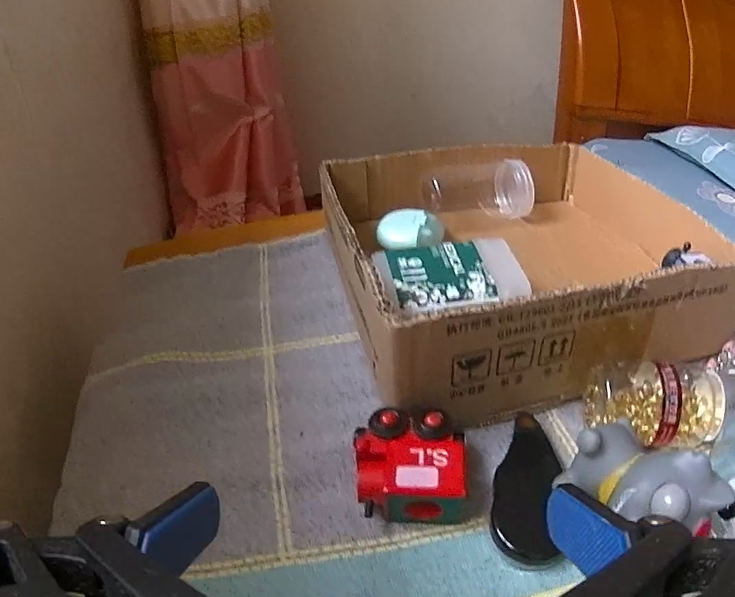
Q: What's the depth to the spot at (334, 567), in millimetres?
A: Approx. 200 millimetres.
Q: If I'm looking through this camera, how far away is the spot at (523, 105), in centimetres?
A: Approx. 123.9 centimetres.
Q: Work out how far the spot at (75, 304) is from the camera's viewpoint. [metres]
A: Approx. 0.435 metres.
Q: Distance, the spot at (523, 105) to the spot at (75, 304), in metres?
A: Approx. 1.177 metres.
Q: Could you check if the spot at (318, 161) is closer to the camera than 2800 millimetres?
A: Yes.
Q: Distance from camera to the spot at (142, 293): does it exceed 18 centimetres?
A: Yes.
